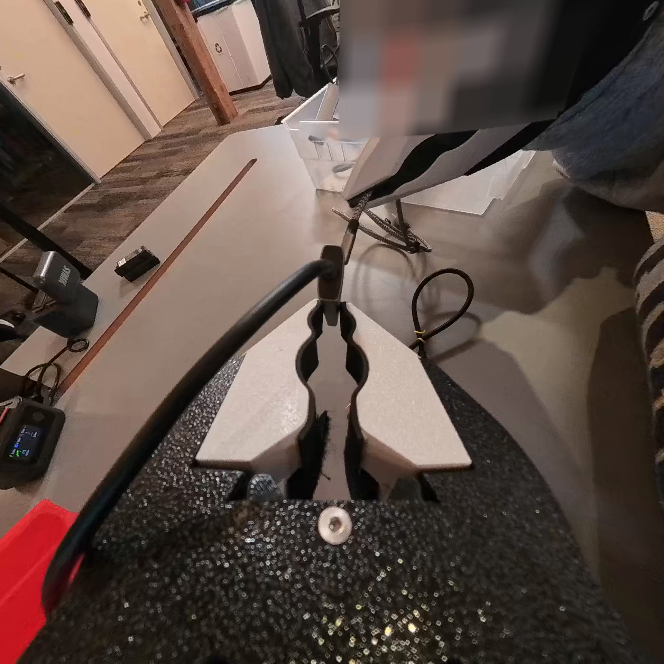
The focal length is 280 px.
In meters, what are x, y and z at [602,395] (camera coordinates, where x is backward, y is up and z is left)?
(-0.197, -0.045, -0.191)

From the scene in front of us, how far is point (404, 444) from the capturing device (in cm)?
6.8

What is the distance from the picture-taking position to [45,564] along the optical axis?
0.16 meters

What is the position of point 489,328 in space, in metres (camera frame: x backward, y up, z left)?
(-0.247, 0.003, -0.139)

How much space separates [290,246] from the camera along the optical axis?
1.282 ft

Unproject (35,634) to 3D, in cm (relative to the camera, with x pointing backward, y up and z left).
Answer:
(-17.0, -18.5, 18.1)

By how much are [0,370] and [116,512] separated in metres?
0.51

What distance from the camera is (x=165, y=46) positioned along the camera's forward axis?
3.68 m

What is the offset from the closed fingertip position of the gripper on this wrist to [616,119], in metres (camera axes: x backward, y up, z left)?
(-0.056, 0.143, -0.212)

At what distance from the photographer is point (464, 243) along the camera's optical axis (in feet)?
1.02

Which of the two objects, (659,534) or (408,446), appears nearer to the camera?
(408,446)

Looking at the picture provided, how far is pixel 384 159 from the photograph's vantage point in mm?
132

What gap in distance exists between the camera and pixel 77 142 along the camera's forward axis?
3.01 m

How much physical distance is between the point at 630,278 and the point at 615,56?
18.0cm

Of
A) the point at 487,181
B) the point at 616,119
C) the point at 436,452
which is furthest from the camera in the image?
the point at 487,181

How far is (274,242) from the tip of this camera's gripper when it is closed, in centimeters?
29.2

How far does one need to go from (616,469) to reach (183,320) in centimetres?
43.0

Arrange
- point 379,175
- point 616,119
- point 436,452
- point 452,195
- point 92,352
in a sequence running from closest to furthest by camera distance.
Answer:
point 436,452
point 379,175
point 616,119
point 452,195
point 92,352

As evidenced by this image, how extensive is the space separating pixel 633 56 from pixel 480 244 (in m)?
0.15

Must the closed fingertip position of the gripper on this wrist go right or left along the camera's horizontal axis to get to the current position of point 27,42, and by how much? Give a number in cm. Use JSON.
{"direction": "left", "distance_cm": 283.6}

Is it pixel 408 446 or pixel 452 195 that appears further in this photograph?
pixel 452 195

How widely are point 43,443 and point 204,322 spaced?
20.0 centimetres

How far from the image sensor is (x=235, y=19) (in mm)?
3097

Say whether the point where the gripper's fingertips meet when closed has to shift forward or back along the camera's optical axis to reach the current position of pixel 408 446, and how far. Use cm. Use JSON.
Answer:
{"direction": "back", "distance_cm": 8.5}

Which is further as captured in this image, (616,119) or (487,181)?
(487,181)

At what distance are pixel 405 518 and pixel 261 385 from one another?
0.05 metres

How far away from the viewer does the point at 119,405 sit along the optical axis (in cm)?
31.0
